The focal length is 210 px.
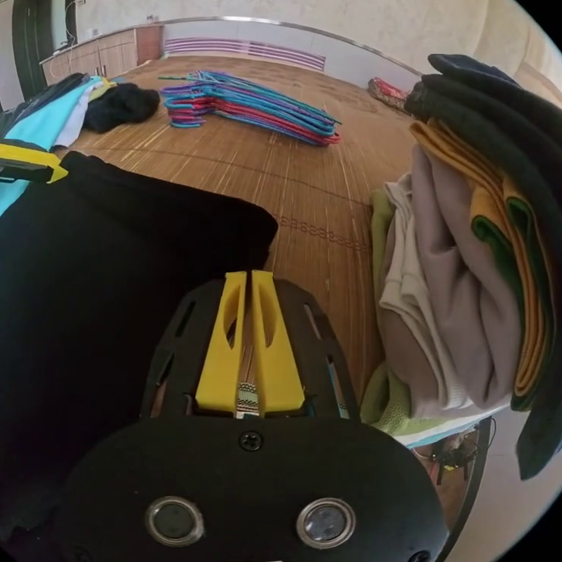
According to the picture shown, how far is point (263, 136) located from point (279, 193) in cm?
19.3

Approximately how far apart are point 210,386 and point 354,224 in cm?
30.0

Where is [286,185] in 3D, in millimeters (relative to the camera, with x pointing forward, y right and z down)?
(307, 11, -144)

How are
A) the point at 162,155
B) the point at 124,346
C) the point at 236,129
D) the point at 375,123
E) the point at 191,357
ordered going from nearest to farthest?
the point at 191,357 → the point at 124,346 → the point at 162,155 → the point at 236,129 → the point at 375,123

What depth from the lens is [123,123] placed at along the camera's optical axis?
311 millimetres

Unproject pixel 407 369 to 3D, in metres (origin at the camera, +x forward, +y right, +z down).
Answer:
(0.161, 0.112, 0.076)

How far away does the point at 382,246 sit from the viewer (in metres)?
0.256

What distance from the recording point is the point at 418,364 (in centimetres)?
16.0

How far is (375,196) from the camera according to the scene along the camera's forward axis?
314 millimetres

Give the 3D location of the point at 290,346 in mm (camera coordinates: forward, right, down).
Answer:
(78, 4, 25)

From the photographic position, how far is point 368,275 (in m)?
0.261

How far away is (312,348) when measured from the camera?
0.079m

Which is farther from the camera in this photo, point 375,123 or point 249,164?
point 375,123

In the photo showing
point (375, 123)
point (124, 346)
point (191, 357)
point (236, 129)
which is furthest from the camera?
point (375, 123)

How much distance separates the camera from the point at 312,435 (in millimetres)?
47

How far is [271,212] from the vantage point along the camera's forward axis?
0.877 feet

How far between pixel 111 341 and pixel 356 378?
0.230 meters

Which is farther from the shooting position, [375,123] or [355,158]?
[375,123]

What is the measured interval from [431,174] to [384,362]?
0.208 m

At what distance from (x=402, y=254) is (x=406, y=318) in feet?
0.235

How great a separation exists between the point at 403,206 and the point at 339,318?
16.9 cm

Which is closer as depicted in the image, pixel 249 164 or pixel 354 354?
pixel 354 354

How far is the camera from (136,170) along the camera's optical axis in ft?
0.820
